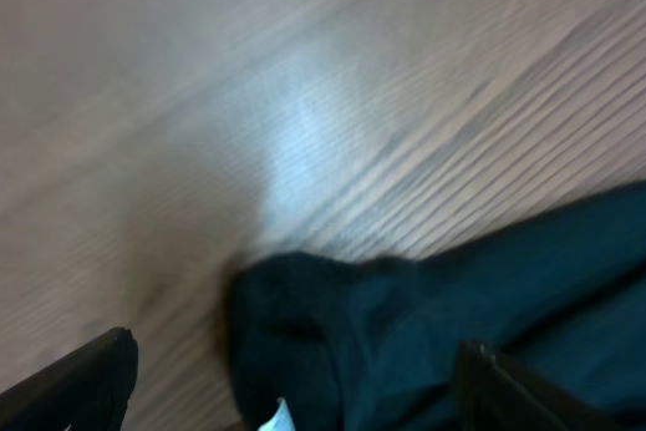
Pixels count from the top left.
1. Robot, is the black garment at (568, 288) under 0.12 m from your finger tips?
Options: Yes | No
No
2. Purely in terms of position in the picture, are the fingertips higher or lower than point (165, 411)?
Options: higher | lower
higher
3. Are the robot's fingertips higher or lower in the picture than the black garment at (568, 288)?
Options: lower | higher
lower
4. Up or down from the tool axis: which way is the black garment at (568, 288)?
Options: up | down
down
